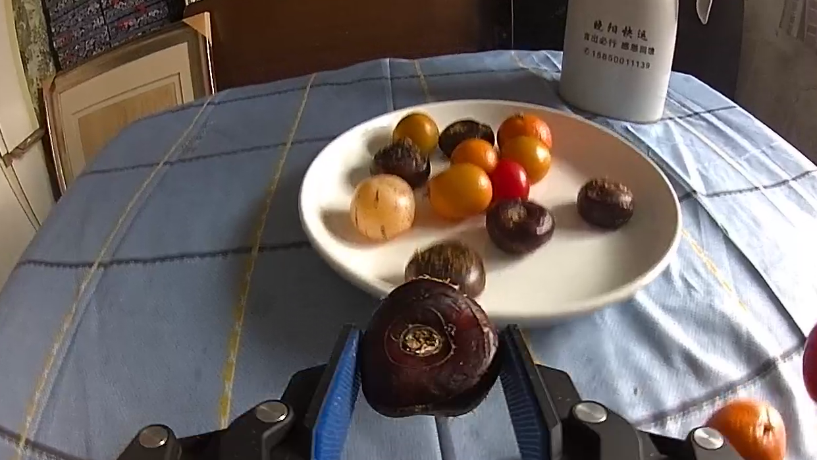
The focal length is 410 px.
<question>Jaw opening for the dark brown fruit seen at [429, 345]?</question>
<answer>About 1.5 inches.</answer>
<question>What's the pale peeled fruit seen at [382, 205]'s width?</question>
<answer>About 1.5 inches.</answer>
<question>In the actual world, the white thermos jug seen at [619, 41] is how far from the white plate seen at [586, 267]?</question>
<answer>About 11.3 inches.</answer>
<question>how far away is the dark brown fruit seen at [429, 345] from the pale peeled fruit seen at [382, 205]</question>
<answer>About 5.5 inches.</answer>
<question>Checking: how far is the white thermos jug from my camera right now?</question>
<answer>About 14.5 inches.</answer>
